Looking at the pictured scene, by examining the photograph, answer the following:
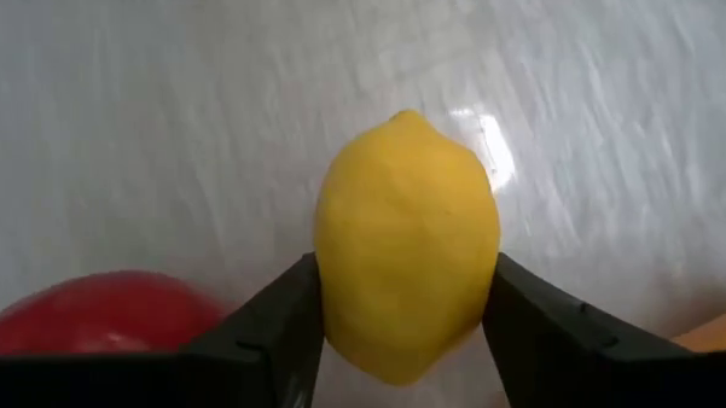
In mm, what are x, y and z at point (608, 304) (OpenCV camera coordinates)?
(79, 33, 125)

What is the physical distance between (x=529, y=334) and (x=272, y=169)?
0.333ft

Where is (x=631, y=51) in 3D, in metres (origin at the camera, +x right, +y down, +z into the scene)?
(0.089, -0.051, 0.129)

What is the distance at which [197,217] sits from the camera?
0.146 meters

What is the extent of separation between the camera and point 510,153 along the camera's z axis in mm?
132

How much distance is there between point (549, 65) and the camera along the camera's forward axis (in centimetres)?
13.2

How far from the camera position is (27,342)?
0.084 m

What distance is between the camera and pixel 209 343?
0.197ft

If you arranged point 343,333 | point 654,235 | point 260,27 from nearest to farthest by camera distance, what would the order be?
1. point 343,333
2. point 654,235
3. point 260,27

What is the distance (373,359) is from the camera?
95 millimetres

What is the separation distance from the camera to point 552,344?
69 mm

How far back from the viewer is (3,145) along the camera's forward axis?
16.0 centimetres

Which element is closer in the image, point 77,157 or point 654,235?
point 654,235

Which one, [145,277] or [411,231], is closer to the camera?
[411,231]

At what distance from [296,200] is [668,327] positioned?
12.8 centimetres

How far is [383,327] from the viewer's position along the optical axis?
0.090 metres

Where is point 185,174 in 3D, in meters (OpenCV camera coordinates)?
(-0.068, -0.011, 0.148)

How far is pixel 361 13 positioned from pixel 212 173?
0.081 m

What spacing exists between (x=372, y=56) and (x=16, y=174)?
153mm

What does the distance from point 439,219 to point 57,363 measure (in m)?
0.067

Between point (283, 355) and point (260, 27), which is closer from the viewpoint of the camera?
point (283, 355)

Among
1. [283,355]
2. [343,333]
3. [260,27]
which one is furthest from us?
[260,27]

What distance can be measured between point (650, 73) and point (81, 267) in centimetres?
21.8
